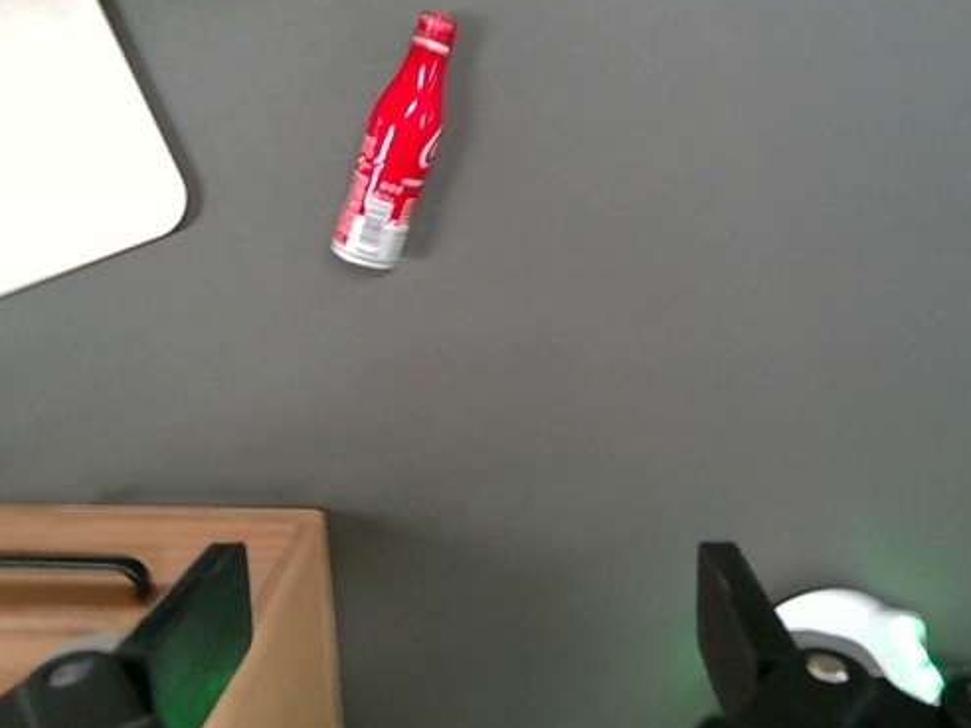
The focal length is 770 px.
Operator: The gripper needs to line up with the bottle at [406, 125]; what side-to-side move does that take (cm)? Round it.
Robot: left: 7 centimeters
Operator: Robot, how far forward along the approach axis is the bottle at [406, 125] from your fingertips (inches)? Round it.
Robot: around 16 inches
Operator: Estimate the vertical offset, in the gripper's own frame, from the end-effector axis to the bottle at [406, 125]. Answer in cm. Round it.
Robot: up: 12 centimeters
